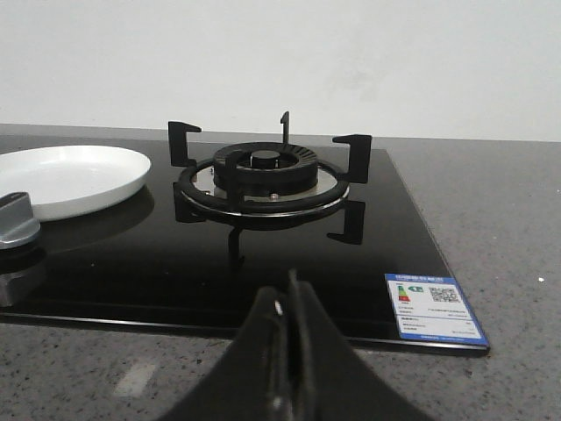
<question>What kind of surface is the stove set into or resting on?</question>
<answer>It is on a grey speckled countertop that looks like stone.</answer>
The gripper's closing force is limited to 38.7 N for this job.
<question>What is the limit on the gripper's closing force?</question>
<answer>The closing force is limited to 38.7 N.</answer>
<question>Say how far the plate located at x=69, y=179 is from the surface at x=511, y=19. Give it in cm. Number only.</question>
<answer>62.3</answer>
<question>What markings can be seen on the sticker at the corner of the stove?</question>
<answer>It has a blue border, a small coloured rating chart and a square black-and-white code.</answer>
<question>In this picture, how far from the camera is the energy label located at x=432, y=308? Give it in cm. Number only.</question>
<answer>26.2</answer>
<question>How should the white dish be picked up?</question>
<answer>Gently, by its rim</answer>
